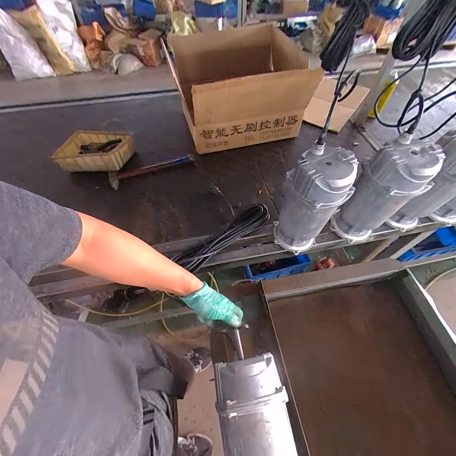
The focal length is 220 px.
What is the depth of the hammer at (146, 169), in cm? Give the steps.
Edge pixels: (108, 181), (195, 162)
Real span across the view ≈ 35.2 cm
Span in the image = √((195 − 108)² + (181 − 162)²) = 89 px
Depth = focal length × real span / span in the image = 220 × 35.2 / 89 = 87.0 cm
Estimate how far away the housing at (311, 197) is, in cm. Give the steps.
Edge pixels: (350, 150), (276, 244)
Real span across the view ≈ 30.5 cm
Span in the image = √((350 − 276)² + (244 − 150)²) = 120 px
Depth = focal length × real span / span in the image = 220 × 30.5 / 120 = 55.9 cm
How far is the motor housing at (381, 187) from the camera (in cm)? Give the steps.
Edge pixels: (332, 230), (440, 146)
Real span across the view ≈ 36.0 cm
Span in the image = √((440 − 332)² + (230 − 146)²) = 137 px
Depth = focal length × real span / span in the image = 220 × 36.0 / 137 = 57.8 cm
